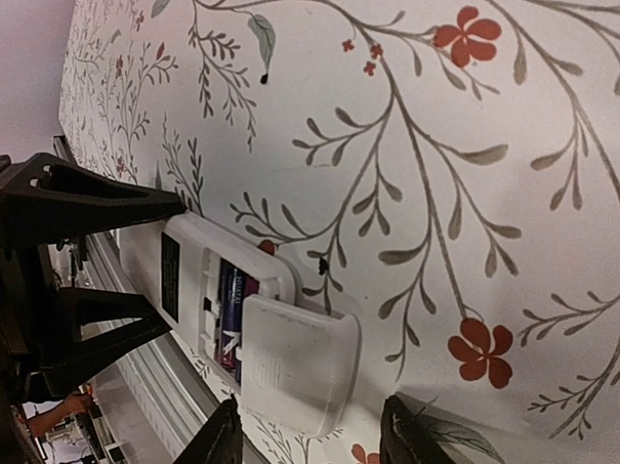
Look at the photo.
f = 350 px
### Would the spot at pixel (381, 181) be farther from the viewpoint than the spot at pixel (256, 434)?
no

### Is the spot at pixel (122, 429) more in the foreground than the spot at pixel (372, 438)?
no

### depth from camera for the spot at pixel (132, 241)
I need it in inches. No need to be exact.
6 inches

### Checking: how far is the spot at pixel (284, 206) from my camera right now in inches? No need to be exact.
4 inches

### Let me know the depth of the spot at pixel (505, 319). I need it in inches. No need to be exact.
3 inches

